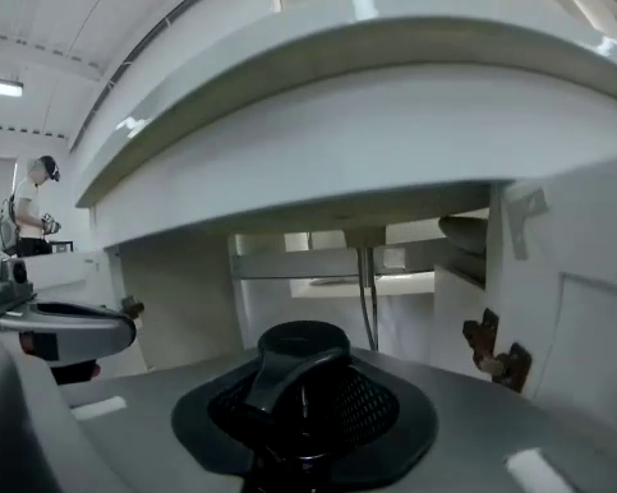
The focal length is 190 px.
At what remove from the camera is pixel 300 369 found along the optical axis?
0.227 feet

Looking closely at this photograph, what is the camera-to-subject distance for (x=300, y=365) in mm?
70

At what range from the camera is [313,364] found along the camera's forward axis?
2.80 inches

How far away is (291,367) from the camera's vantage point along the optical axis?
70 millimetres

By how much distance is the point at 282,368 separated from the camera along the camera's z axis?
7.0 cm
